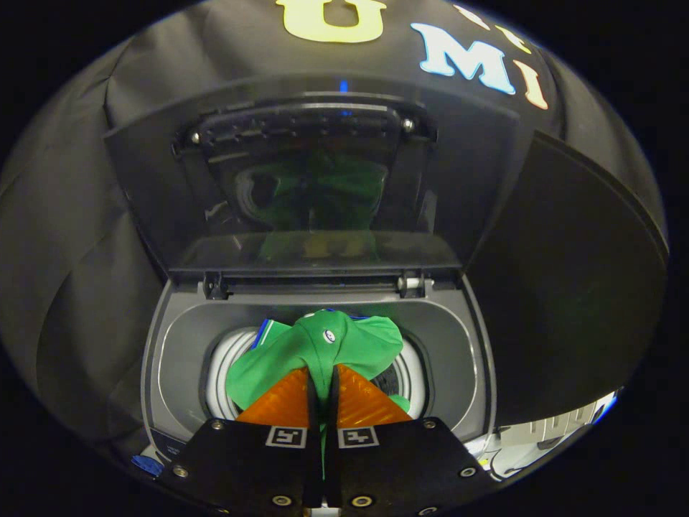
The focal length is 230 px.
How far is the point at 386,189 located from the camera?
215mm

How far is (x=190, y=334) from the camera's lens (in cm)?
20.9

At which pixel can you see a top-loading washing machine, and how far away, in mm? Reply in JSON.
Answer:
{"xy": [181, 345], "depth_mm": 193}

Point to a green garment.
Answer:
[324,342]

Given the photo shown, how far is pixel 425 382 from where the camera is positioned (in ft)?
0.773

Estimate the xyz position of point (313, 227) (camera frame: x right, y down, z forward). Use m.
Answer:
(-0.032, -0.037, 0.241)

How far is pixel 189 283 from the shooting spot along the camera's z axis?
0.800ft

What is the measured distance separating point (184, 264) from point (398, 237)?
0.881 ft

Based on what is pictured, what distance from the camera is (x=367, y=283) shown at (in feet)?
0.873

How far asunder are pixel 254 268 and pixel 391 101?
0.809 ft

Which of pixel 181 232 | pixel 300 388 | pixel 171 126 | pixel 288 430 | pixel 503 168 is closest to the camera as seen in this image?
pixel 288 430

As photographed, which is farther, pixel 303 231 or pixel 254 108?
pixel 303 231

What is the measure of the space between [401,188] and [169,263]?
29.8 cm

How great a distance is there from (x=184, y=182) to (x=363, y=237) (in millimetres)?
203

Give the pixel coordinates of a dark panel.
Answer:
(568, 287)

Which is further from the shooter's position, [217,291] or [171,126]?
[217,291]

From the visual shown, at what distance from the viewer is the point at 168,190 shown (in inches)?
7.53

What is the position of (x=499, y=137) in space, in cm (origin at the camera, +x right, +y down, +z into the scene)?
(15.2, -13.5, 15.8)

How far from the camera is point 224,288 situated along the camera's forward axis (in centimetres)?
23.9

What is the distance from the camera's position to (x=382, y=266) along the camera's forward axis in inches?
10.42
